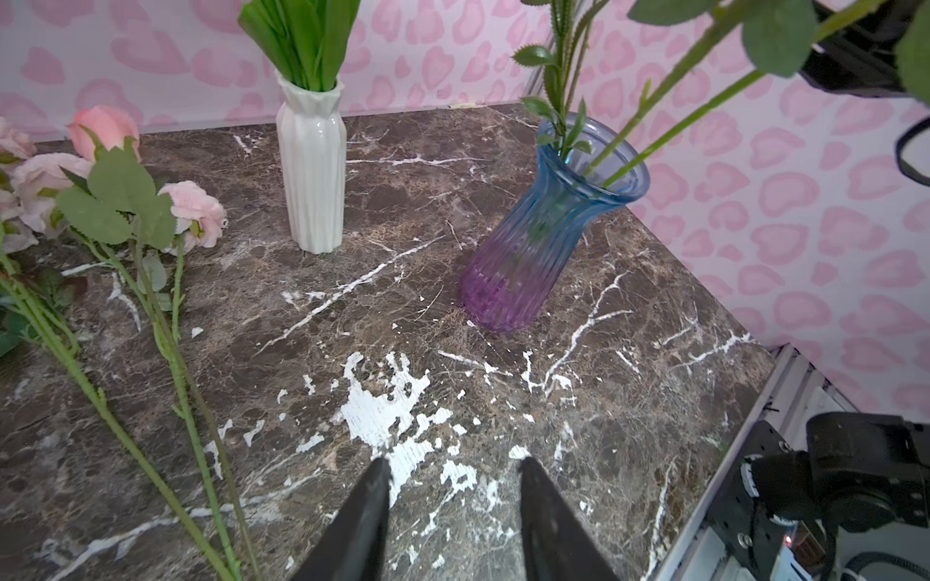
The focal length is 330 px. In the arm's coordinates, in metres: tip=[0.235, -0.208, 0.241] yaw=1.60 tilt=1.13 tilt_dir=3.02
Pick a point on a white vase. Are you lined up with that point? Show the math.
White vase: pixel (311, 129)
Spot straight below the gripper: (372, 522)
Offset right in the picture ≈ -0.103 m
Offset up in the picture ≈ 0.253 m
Picture right, in the arm's axes = (cos(yaw), sin(yaw)) = (cos(1.60), sin(1.60)) = (-0.029, 1.000)
Picture up, in the arm's axes = (-sin(yaw), cos(yaw)) = (-1.000, -0.029)
Move = offset right × picture right + offset up × picture up = -0.103 × (-0.029, 1.000) + 0.253 × (-1.000, -0.029) = (-0.250, -0.110) m
Target = tip + move = (0.235, -0.208) + (-0.250, -0.110) = (-0.015, -0.318) m
Distance to move = √((-0.250)² + (-0.110)²) = 0.273 m
Lined up (within 0.02 m)? 0.273 ≥ 0.02, so no
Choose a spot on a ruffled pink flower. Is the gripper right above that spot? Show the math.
Ruffled pink flower: pixel (195, 206)
Spot straight below the gripper: (372, 522)
Offset right in the picture ≈ -0.222 m
Offset up in the picture ≈ 0.254 m
Picture right, in the arm's axes = (cos(yaw), sin(yaw)) = (cos(1.60), sin(1.60)) = (-0.029, 1.000)
Picture up, in the arm's axes = (-sin(yaw), cos(yaw)) = (-1.000, -0.029)
Move = offset right × picture right + offset up × picture up = -0.222 × (-0.029, 1.000) + 0.254 × (-1.000, -0.029) = (-0.248, -0.229) m
Target = tip + move = (0.235, -0.208) + (-0.248, -0.229) = (-0.013, -0.437) m
Distance to move = √((-0.248)² + (-0.229)²) = 0.338 m
Lined up (within 0.02 m)? 0.338 ≥ 0.02, so no
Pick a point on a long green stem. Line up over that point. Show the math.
Long green stem: pixel (160, 321)
Spot straight below the gripper: (372, 522)
Offset right in the picture ≈ -0.209 m
Offset up in the picture ≈ 0.138 m
Picture right, in the arm's axes = (cos(yaw), sin(yaw)) = (cos(1.60), sin(1.60)) = (-0.029, 1.000)
Picture up, in the arm's axes = (-sin(yaw), cos(yaw)) = (-1.000, -0.029)
Move = offset right × picture right + offset up × picture up = -0.209 × (-0.029, 1.000) + 0.138 × (-1.000, -0.029) = (-0.132, -0.213) m
Target = tip + move = (0.235, -0.208) + (-0.132, -0.213) = (0.103, -0.421) m
Distance to move = √((-0.132)² + (-0.213)²) = 0.251 m
Lined up before moving (within 0.02 m)? 0.251 ≥ 0.02, so no
